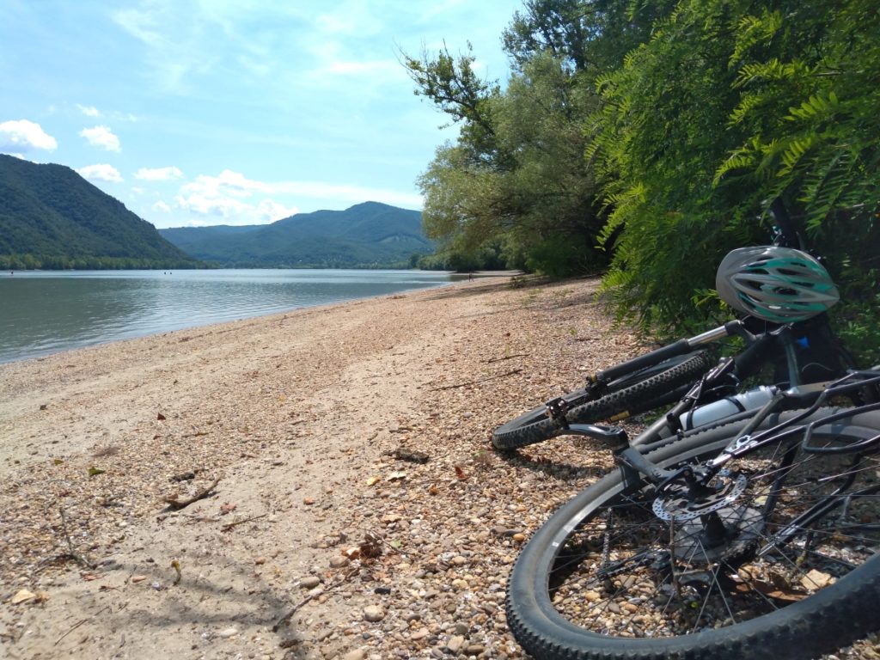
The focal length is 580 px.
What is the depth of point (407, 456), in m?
4.63
